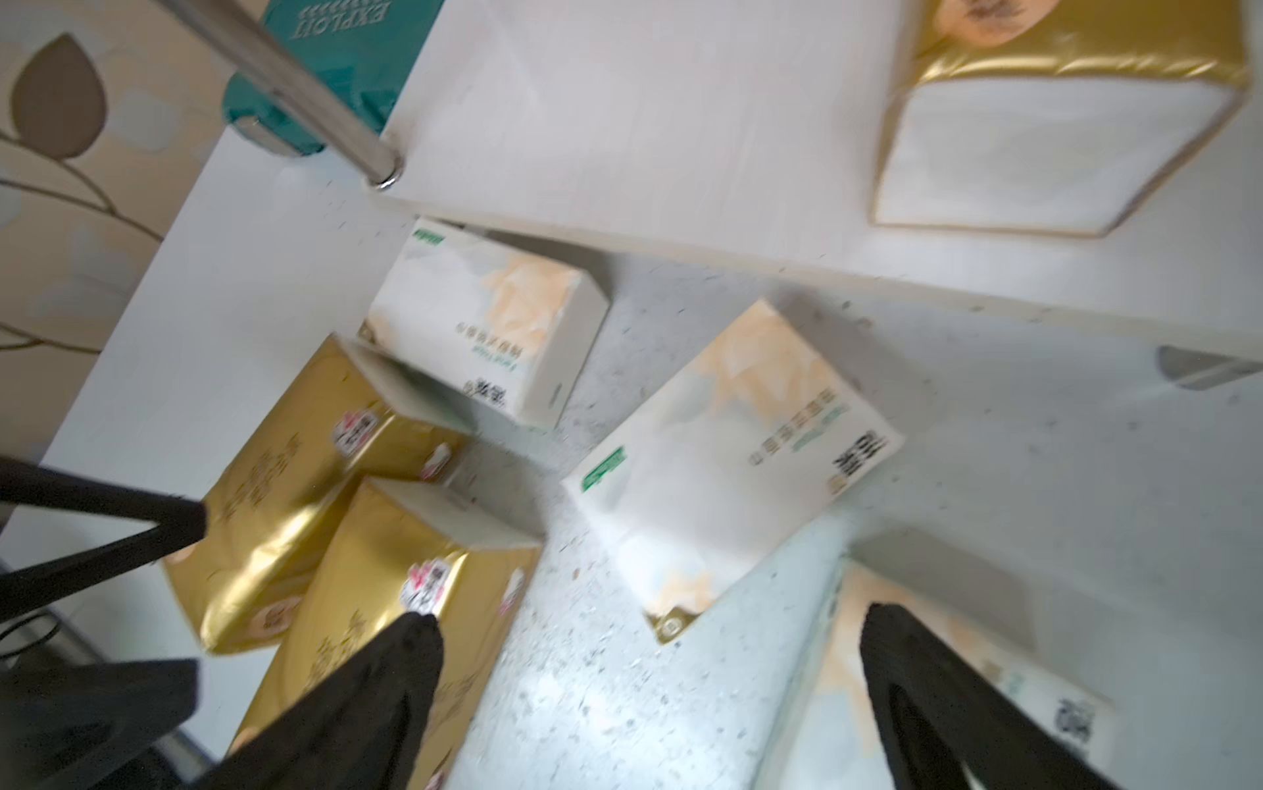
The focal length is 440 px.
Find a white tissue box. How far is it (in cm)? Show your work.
Position in the image: (484, 314)
Edges: (388, 273), (584, 361)
Span in the image = sqrt((584 - 388)^2 + (361 - 273)^2) = 215 px
Actual span: about 13.9 cm
Depth = focal length * actual span / span in the image = 440 * 13.9 / 215 = 28.4 cm
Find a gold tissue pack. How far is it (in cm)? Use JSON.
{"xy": [352, 423], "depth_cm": 24.5}
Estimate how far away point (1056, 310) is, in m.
0.18
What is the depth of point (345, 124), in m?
0.27
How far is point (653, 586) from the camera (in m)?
0.20
